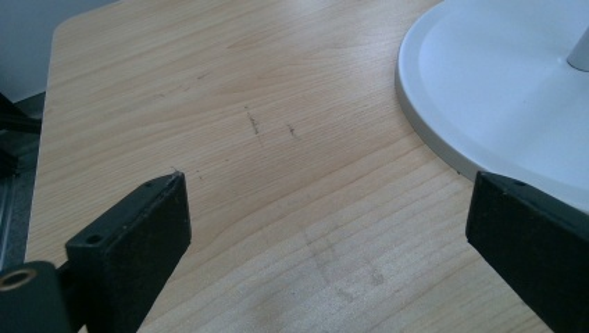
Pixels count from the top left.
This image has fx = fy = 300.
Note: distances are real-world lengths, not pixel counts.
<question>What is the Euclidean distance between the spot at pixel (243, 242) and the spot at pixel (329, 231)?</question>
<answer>approx 1.8 inches</answer>
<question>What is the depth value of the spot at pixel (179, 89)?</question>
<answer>It's roughly 9.4 inches from the lens.</answer>
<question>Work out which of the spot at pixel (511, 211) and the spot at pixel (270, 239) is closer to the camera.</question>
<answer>That would be the spot at pixel (511, 211).</answer>
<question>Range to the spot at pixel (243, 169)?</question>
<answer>The spot at pixel (243, 169) sits about 7.3 inches away.</answer>
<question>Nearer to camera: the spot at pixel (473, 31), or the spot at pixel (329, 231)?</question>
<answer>The closer one is the spot at pixel (329, 231).</answer>
